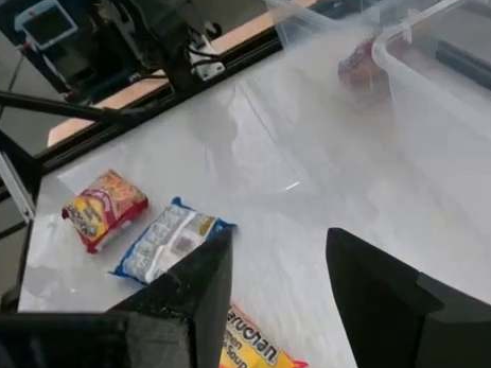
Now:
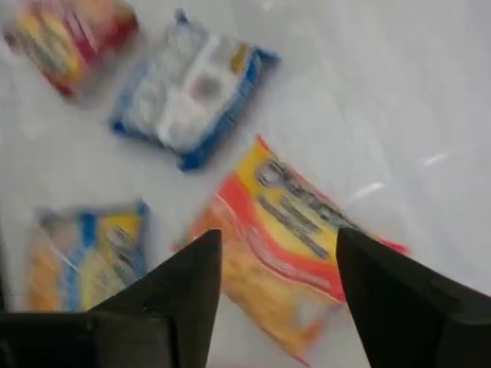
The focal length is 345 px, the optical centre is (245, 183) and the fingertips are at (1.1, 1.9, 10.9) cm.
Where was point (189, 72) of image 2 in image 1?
[173, 234]
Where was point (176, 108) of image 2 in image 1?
[160, 258]
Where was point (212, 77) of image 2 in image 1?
[186, 238]
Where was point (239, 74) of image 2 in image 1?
[203, 236]
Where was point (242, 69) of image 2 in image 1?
[206, 233]
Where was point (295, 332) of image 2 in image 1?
out of view
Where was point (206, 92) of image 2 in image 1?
[181, 247]
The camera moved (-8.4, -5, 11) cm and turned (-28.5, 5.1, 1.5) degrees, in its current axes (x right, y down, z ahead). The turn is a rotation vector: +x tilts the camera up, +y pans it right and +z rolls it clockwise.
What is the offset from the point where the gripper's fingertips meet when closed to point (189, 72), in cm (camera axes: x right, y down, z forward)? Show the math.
In image 1: (173, 234)
Lens distortion: small
Corrected for the turn = (173, 234) rotated by (28.5, -5.1, -1.5) degrees = (134, 58)
Shift in x = 134 - 189 = -55 px
Pixels from centre = 134 - 245 = -111 px
Depth = (focal length × move right - pixels from centre × move ahead) / shift = (345 × (-8.4) - (-111) × 11) / (-55) = (-2898 - (-1221)) / (-55) = -1677 / (-55) = 30.5 cm
Right of the camera = (x - centre x) × depth / focal length = (189 - 245) × 30.5 / 345 = -5.0 cm
Down from the camera = (y - centre y) × depth / focal length = (72 - 183) × 30.5 / 345 = -9.8 cm
Offset = (right, down, depth) - fingertips = (-5.0, -9.8, 30.5) - (1.1, 1.9, 10.9) = (-6.1, -11.7, 19.6) cm
Would closing now pinch that exact spot? no
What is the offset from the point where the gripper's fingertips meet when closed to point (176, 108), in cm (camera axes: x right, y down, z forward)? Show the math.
In image 1: (160, 258)
Lens distortion: small
Corrected for the turn = (160, 258) rotated by (28.5, -5.1, -1.5) degrees = (124, 85)
Shift in x = 124 - 176 = -52 px
Pixels from centre = 124 - 245 = -121 px
Depth = (focal length × move right - pixels from centre × move ahead) / shift = (345 × (-8.4) - (-121) × 11) / (-52) = (-2898 - (-1331)) / (-52) = -1567 / (-52) = 30.1 cm
Right of the camera = (x - centre x) × depth / focal length = (176 - 245) × 30.1 / 345 = -6.0 cm
Down from the camera = (y - centre y) × depth / focal length = (108 - 183) × 30.1 / 345 = -6.5 cm
Offset = (right, down, depth) - fingertips = (-6.0, -6.5, 30.1) - (1.1, 1.9, 10.9) = (-7.1, -8.4, 19.2) cm
Would closing now pinch that exact spot? no
